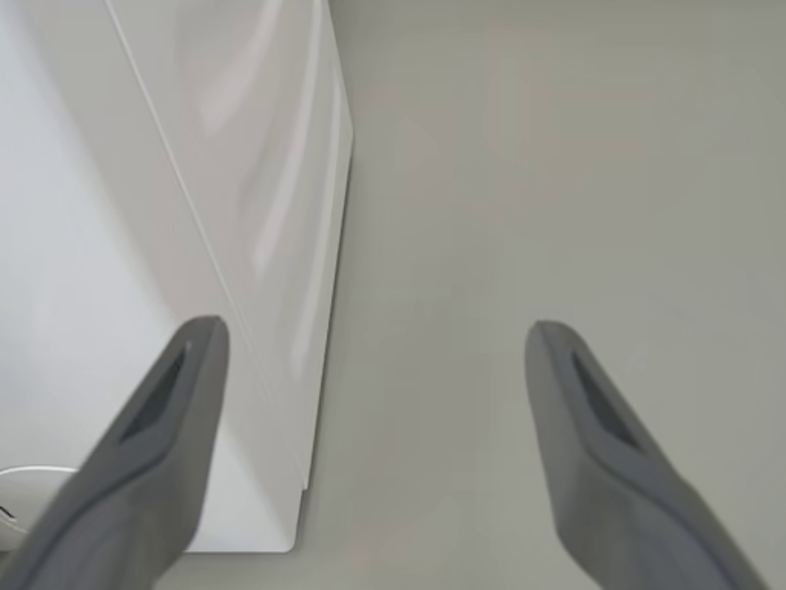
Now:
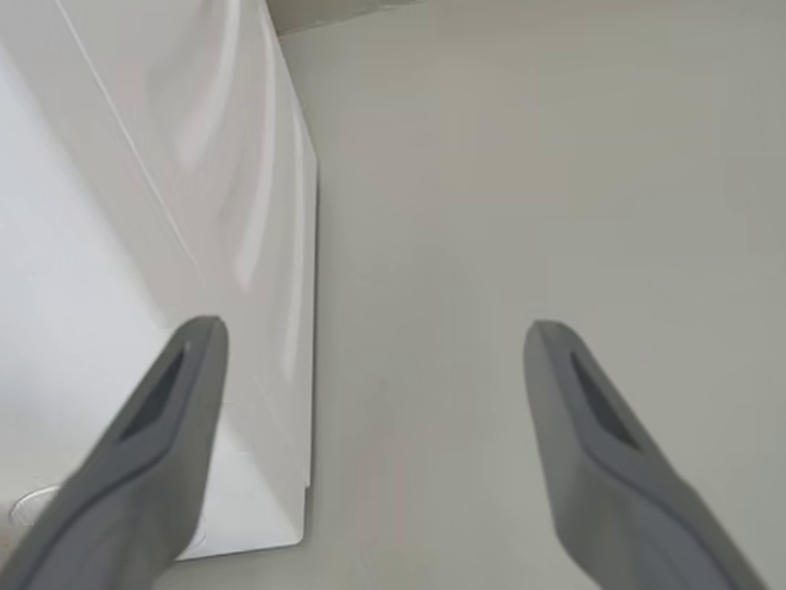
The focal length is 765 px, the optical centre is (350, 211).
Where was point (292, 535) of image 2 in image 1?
[283, 541]
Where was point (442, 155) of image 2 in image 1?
[485, 144]
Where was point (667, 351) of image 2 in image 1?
[713, 391]
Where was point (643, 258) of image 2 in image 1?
[696, 285]
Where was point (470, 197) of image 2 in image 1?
[511, 193]
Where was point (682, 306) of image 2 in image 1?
[734, 343]
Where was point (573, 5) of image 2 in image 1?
out of view
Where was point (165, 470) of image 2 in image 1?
on the gripper
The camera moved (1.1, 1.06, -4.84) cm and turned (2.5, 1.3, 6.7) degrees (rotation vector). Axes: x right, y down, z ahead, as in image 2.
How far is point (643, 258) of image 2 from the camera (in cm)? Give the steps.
In image 1: (696, 285)
Lens distortion: small
With the camera's turn undone = (696, 285) rotated by (-2.5, -1.3, -6.7) degrees = (685, 278)
Parallax in x = 685 - 643 = 42 px
Pixels from centre = 685 - 350 = 335 px
Depth = (focal length * move right - pixels from centre * move ahead) / parallax = (765 * 1.1 - 335 * (-4.84)) / 42 = (841.5 - (-1621.4)) / 42 = 2462.9 / 42 = 58.6 cm
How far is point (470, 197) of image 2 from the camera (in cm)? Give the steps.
In image 1: (511, 193)
Lens distortion: small
With the camera's turn undone = (511, 193) rotated by (-2.5, -1.3, -6.7) degrees = (492, 209)
Parallax in x = 492 - 470 = 22 px
Pixels from centre = 492 - 350 = 142 px
Depth = (focal length * move right - pixels from centre * move ahead) / parallax = (765 * 1.1 - 142 * (-4.84)) / 22 = (841.5 - (-687.28)) / 22 = 1528.78 / 22 = 69.5 cm
